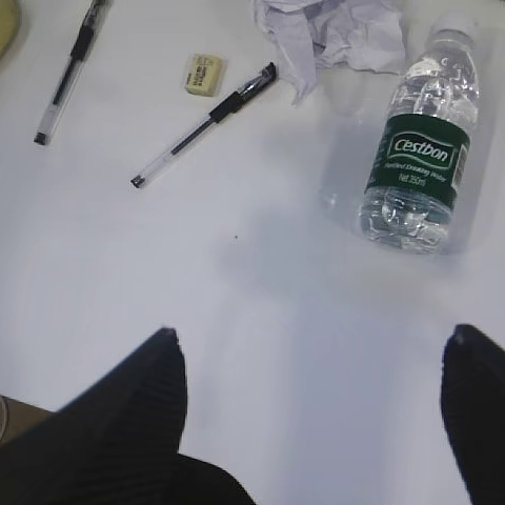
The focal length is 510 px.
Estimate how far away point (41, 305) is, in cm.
40.5
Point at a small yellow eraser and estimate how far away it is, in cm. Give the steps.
Pixel: (202, 74)
Edges: (200, 95), (210, 55)
Size in pixels = sqrt((210 - 200)^2 + (95 - 55)^2) = 41 px
Real size: about 3.5 cm
Distance = focal length * real size / size in pixels = 510 * 3.5 / 41 = 43.5 cm
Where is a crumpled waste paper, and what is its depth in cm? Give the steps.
Pixel: (329, 36)
Edges: (276, 52), (405, 52)
Size in pixels = 405 - 276 = 129 px
Real size: about 10.1 cm
Distance = focal length * real size / size in pixels = 510 * 10.1 / 129 = 39.9 cm
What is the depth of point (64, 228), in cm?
41.9
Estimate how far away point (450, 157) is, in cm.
33.6
